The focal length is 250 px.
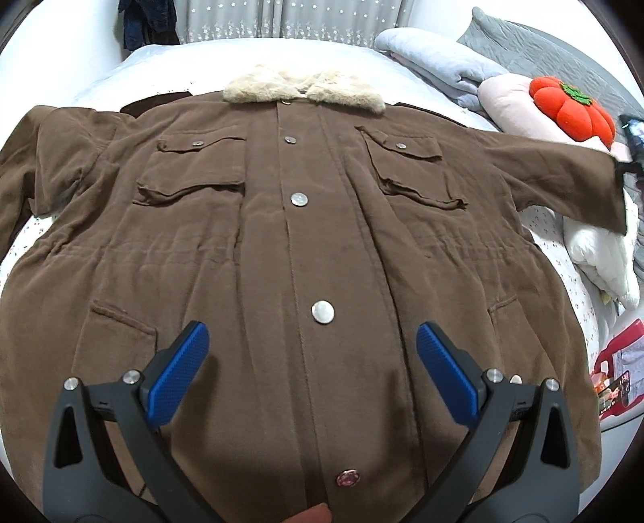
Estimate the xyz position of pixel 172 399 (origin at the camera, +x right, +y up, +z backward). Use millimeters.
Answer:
(-51, -51, -68)

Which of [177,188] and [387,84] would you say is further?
[387,84]

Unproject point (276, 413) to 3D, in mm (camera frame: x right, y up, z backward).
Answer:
(-21, -84, -115)

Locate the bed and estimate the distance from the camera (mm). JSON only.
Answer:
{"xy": [250, 52], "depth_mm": 623}

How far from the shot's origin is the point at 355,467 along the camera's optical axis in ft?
0.33

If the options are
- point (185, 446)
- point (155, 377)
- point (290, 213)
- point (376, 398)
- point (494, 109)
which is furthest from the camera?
point (494, 109)

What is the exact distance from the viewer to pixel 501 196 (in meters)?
0.26

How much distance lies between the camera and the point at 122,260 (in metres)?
0.15

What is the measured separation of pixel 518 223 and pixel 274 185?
0.31m

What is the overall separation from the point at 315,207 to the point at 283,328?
0.11 m

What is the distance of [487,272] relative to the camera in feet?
0.66

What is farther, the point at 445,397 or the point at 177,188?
the point at 177,188

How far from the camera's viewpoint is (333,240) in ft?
0.62

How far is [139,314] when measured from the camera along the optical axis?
5.16 inches

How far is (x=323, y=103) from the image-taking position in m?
0.34

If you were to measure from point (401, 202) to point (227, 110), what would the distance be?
0.29 meters

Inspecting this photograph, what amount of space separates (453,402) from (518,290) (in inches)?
8.16

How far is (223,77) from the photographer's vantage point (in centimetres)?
42.4
